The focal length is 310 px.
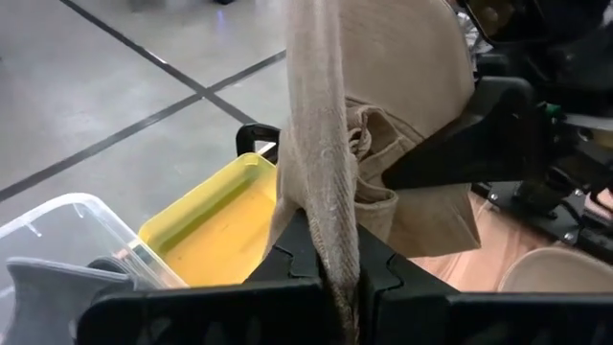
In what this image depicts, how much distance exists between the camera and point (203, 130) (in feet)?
6.290

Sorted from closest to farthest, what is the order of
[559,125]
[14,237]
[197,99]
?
1. [559,125]
2. [14,237]
3. [197,99]

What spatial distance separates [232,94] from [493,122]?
2225 mm

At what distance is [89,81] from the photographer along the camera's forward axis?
2158 millimetres

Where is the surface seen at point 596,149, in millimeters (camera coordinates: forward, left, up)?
(141, -132, 12)

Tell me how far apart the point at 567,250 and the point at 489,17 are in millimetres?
399

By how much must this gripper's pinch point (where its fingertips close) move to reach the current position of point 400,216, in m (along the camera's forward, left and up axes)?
(0.071, -0.044, -0.004)

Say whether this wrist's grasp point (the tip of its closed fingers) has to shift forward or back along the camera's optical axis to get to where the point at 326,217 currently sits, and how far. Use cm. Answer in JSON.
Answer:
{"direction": "back", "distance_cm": 2.9}

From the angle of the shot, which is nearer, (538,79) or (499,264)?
(538,79)

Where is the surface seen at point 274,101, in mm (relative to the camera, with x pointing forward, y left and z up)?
(2200, 243, 529)

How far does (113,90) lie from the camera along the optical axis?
2.117 metres

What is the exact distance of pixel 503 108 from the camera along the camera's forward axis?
0.511ft

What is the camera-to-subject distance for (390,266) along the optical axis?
68 mm

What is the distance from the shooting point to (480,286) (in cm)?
41.5

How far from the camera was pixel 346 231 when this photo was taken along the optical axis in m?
0.078

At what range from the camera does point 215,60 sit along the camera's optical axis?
2508 millimetres

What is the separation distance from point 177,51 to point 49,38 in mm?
1020

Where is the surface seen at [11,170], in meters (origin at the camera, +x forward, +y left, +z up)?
(1.584, 1.537, 0.029)

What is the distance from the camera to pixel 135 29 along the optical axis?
274.4 centimetres

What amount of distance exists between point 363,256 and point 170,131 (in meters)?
2.021

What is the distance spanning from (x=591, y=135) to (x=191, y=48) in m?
2.914

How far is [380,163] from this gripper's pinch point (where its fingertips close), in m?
0.071

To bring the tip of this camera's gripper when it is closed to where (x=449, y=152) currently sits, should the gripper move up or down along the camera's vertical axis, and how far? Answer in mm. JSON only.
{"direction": "up", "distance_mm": 31}

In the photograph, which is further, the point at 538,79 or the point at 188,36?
the point at 188,36

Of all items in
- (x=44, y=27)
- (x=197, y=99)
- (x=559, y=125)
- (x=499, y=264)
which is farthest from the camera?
(x=44, y=27)

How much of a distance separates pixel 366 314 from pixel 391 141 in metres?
0.119
